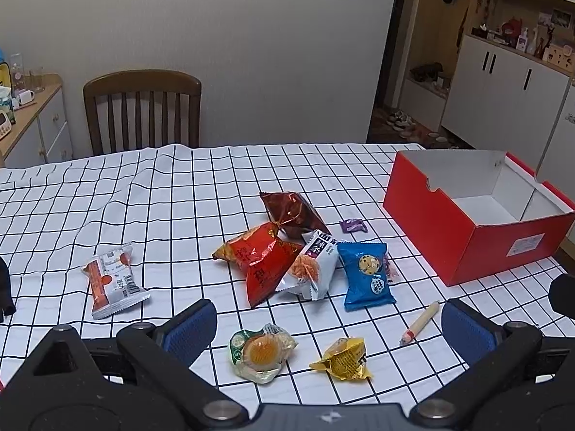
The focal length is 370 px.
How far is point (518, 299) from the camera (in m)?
0.465
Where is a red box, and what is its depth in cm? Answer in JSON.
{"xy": [510, 210], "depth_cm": 65.5}
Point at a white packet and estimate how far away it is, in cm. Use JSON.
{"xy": [116, 291], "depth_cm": 34.4}
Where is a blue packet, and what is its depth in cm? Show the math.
Location: (364, 259)
Edge pixels: (362, 242), (370, 305)
Span in the image = sqrt((370 - 362)**2 + (305 - 242)**2) = 64 px
Physical span ~ 7.7 cm
Distance from the camera = focal length * physical span / span in the image = 370 * 7.7 / 64 = 44.5 cm
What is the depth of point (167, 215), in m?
0.502
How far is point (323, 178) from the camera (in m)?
0.655
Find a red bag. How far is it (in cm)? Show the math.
Location: (264, 256)
Edge pixels: (245, 272), (299, 244)
Span in the image = sqrt((299 - 245)**2 + (272 - 244)**2) = 61 px
Physical span ~ 7.1 cm
Distance from the camera = focal length * physical span / span in the image = 370 * 7.1 / 61 = 43.1 cm
